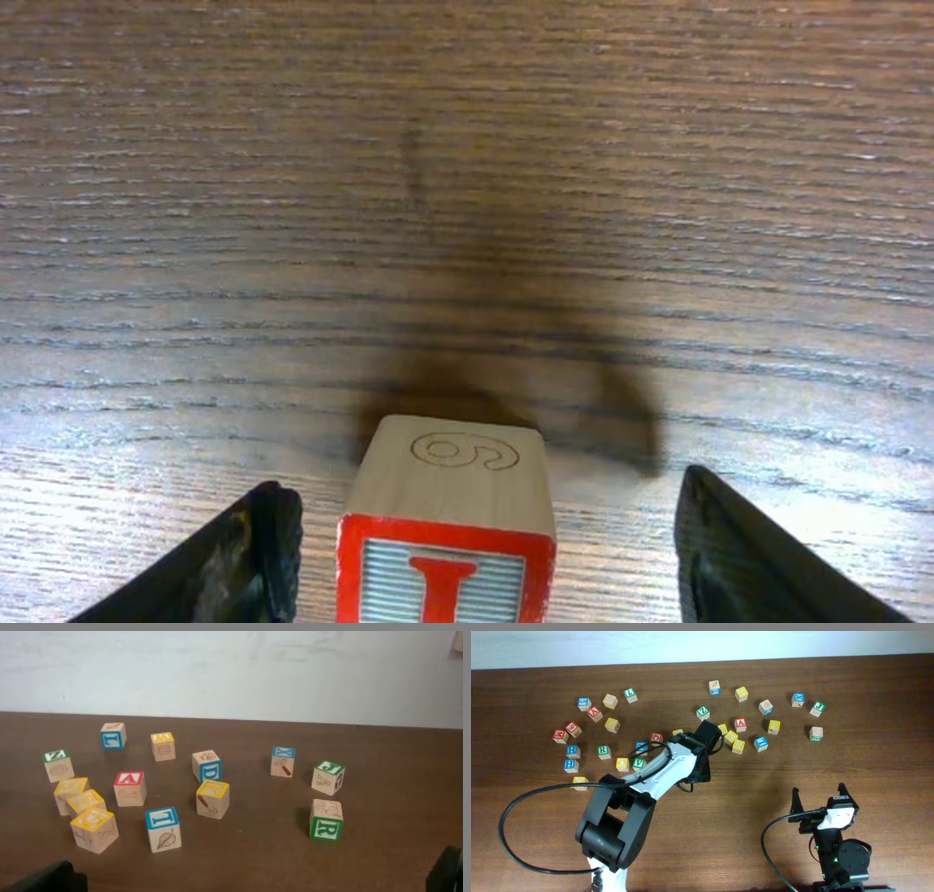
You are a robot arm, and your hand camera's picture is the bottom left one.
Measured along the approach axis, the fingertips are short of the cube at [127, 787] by 26.3 cm.
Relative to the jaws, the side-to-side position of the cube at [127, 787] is 13.0 cm left.
